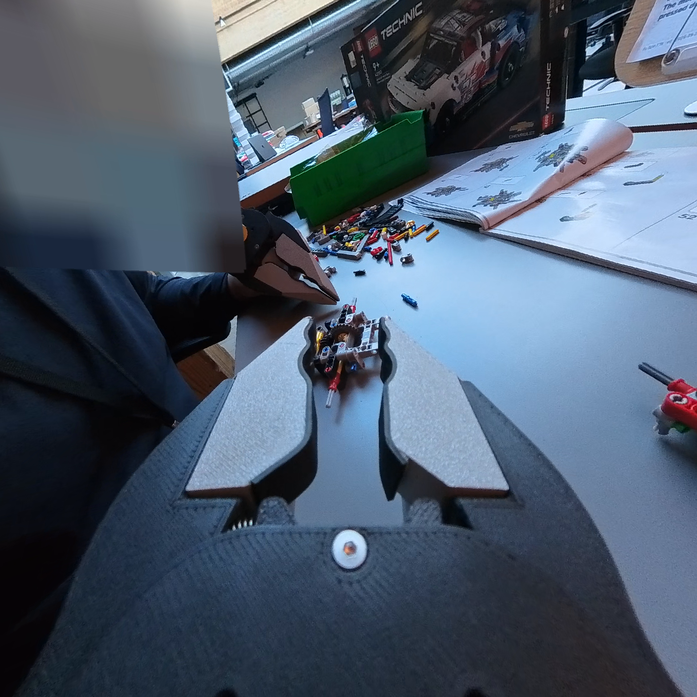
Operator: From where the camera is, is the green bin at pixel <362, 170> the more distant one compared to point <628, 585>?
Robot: yes
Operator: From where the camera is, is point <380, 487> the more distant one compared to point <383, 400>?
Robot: yes
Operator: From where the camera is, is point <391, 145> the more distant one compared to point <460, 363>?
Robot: yes
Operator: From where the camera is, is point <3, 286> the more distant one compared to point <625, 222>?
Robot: no
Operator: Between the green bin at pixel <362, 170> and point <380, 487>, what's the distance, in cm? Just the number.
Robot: 59.4
